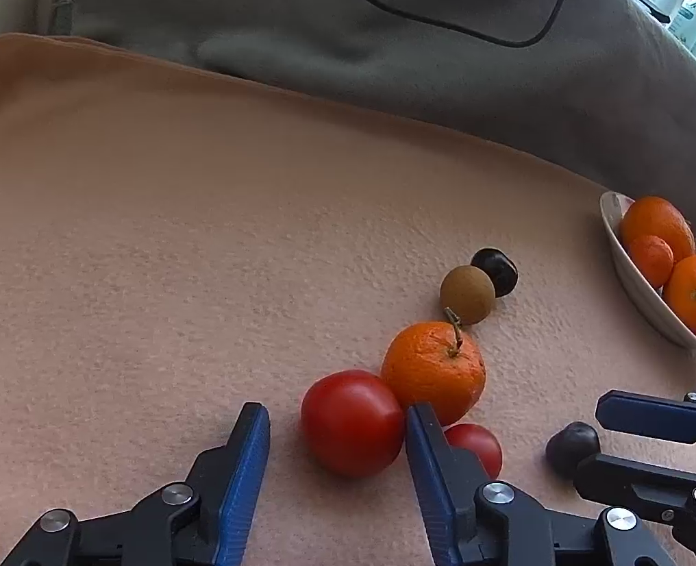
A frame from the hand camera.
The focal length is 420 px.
Which one is more in the foreground, the point at column 53, row 244 or the point at column 40, row 512?
It looks like the point at column 40, row 512 is nearer.
From this vantage point, how far off is the point at column 37, row 274?
It's about 5.0 in away.
What's the z-distance of the point at column 61, row 32 from the camera?
I'd estimate 7.7 in.
I'm wondering how far the point at column 40, row 512 is from the point at column 53, row 244.
It's about 4.1 in.
Is the point at column 124, row 310 in excess of 3 in from the lens? Write 1 for yes and 0 for no.
1
Which is farther out, the point at column 225, row 186 or the point at column 586, row 428?
The point at column 225, row 186 is deeper.
